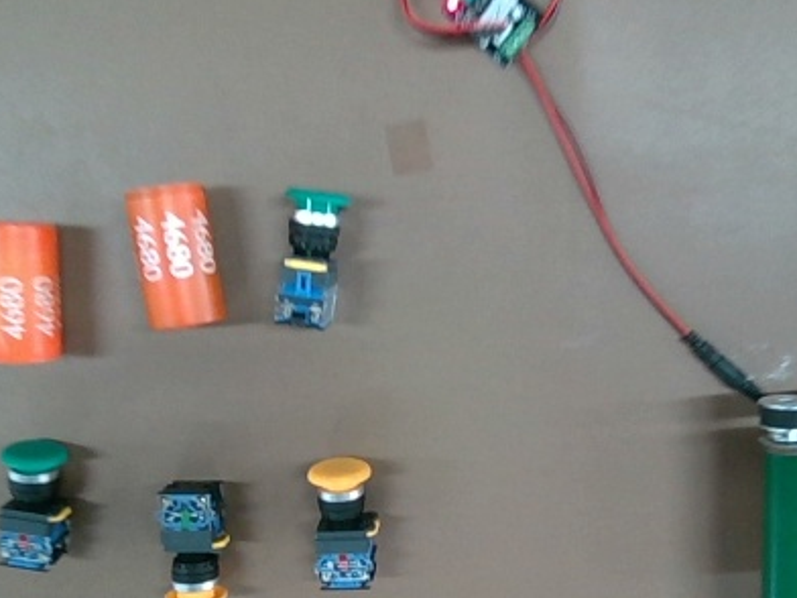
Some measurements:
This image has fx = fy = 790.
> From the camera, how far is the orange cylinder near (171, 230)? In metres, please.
0.442 metres
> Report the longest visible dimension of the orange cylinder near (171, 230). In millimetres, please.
79 millimetres
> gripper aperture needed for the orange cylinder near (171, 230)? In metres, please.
0.043 metres
